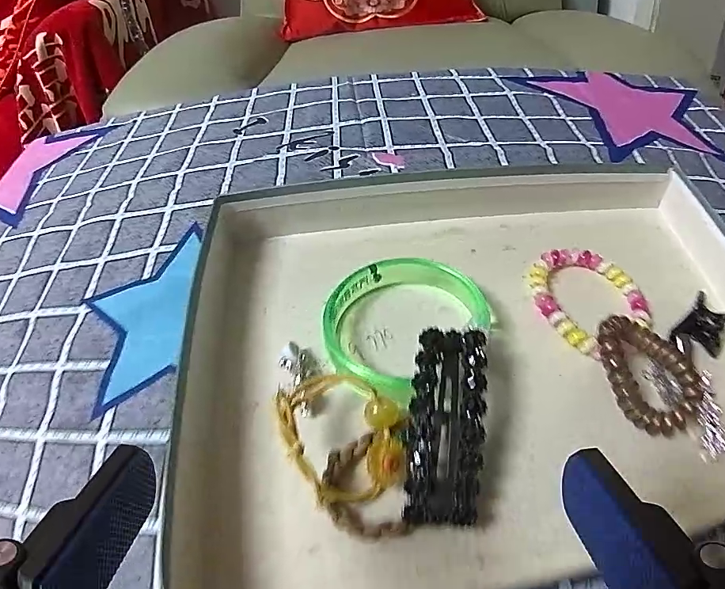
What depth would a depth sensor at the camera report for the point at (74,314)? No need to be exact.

Approximately 26 cm

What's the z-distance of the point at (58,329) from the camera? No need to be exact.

Approximately 25 cm

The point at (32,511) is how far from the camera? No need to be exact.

Approximately 17 cm

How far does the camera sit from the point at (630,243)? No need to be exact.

Approximately 27 cm

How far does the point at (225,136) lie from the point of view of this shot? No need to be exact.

Approximately 38 cm

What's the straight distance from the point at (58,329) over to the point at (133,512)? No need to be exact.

Approximately 21 cm

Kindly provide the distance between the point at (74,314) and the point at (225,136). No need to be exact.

Approximately 20 cm

